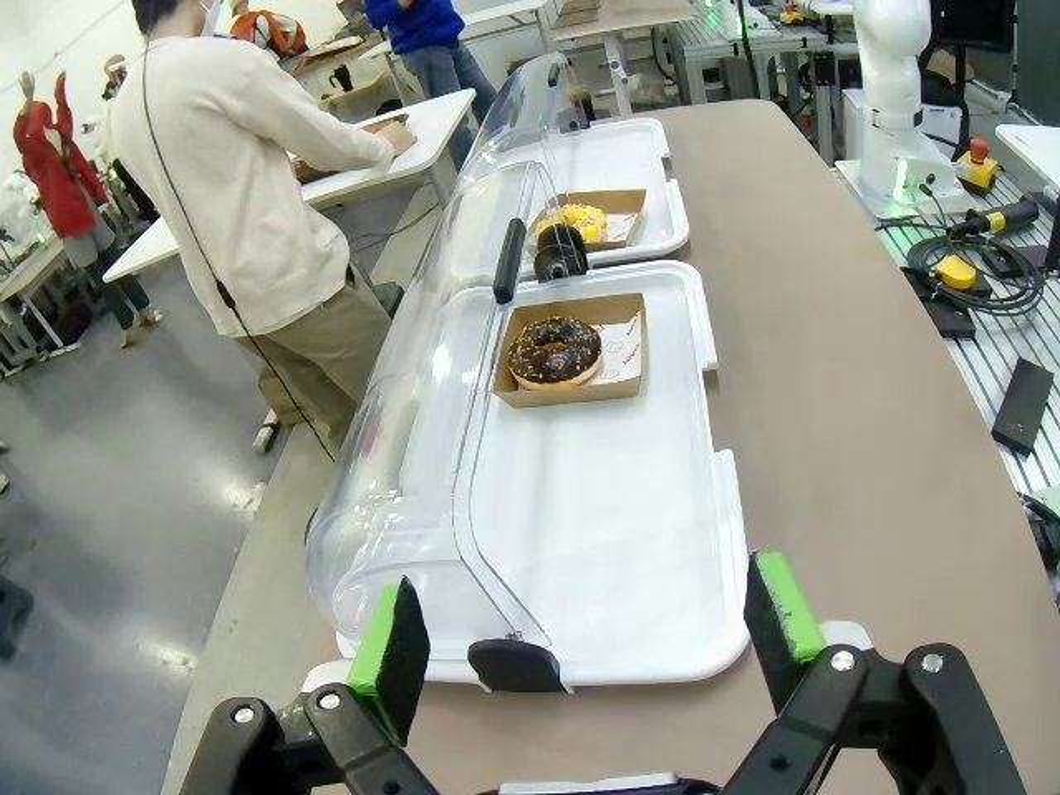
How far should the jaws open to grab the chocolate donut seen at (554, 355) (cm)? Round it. approximately 9cm
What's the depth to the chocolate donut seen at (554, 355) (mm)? approximately 573mm
